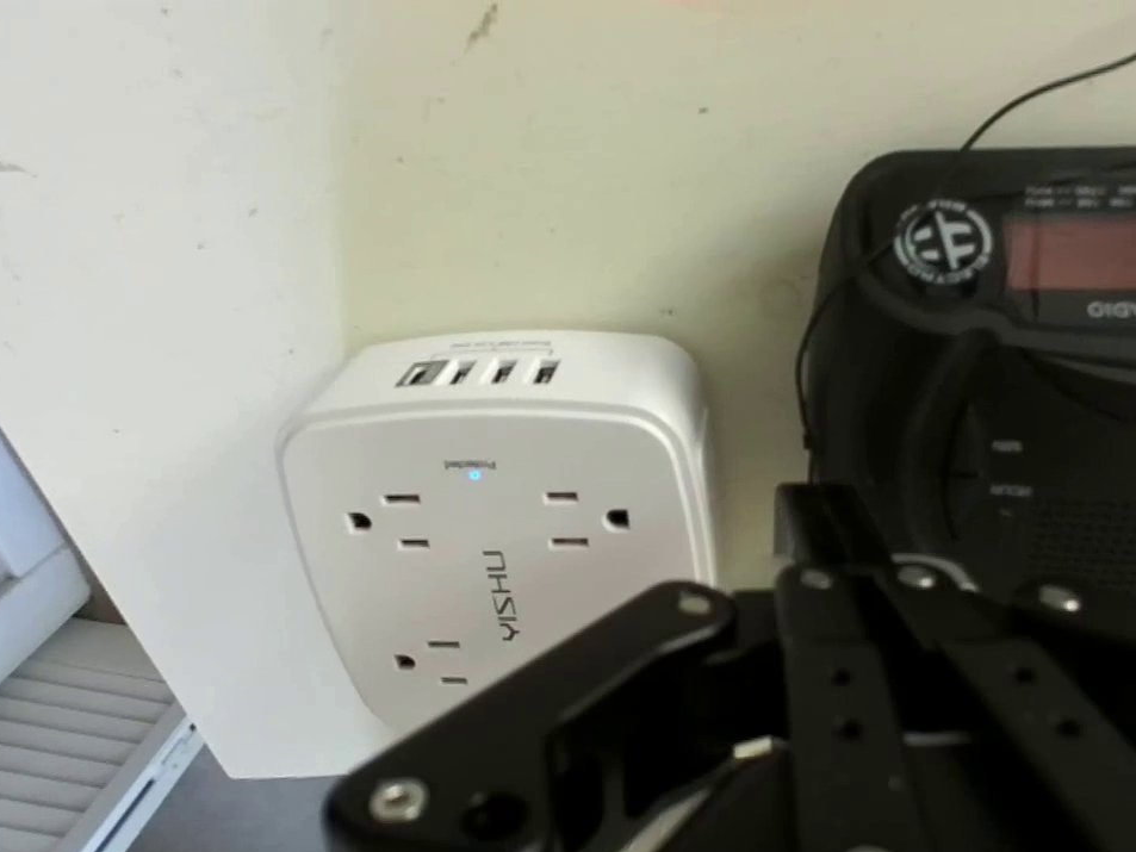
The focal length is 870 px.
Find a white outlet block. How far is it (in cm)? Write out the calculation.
Position in the image: (504, 501)
Edge pixels: (306, 578), (697, 390)
Size in the image = sqrt((697 - 306)**2 + (578 - 390)**2) = 434 px
Real size ~ 10.8 cm
Depth = focal length * real size / size in the image = 870 * 10.8 / 434 = 21.6 cm
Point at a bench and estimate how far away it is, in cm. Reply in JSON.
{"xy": [564, 179], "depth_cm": 20.1}
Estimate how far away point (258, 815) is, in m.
1.345
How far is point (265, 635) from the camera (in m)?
0.292
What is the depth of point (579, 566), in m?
0.206
